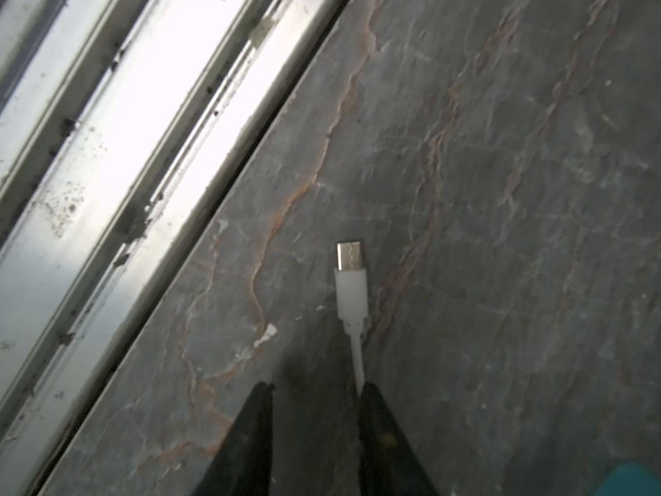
Taken left-right from the claw, the metal rail seen at (93, 166) is located 7 cm left.
Depth-wise, along the approach, the metal rail seen at (93, 166) lies in front of the fingers by 3 cm.
